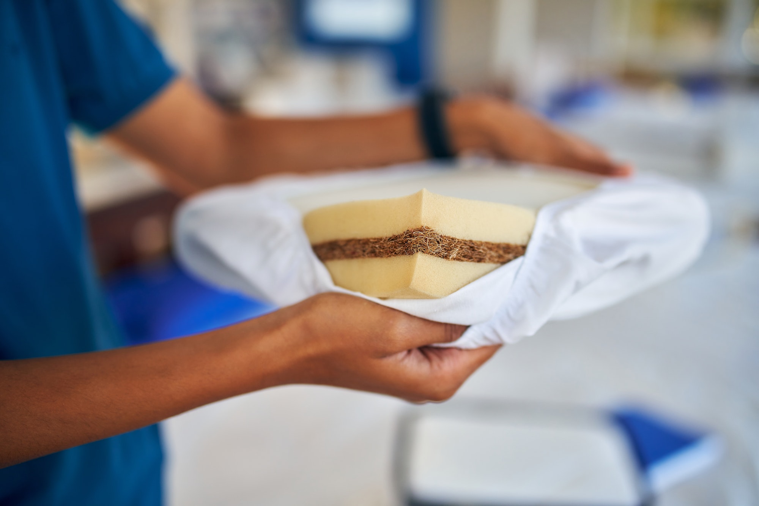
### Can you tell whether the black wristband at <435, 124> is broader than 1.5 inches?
no

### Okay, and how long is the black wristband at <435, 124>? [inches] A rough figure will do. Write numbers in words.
three inches

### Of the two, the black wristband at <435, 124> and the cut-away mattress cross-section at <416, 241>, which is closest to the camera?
the cut-away mattress cross-section

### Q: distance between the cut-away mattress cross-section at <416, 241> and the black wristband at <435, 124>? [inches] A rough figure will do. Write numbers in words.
twelve inches

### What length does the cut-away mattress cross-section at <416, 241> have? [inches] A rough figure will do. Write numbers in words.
five inches

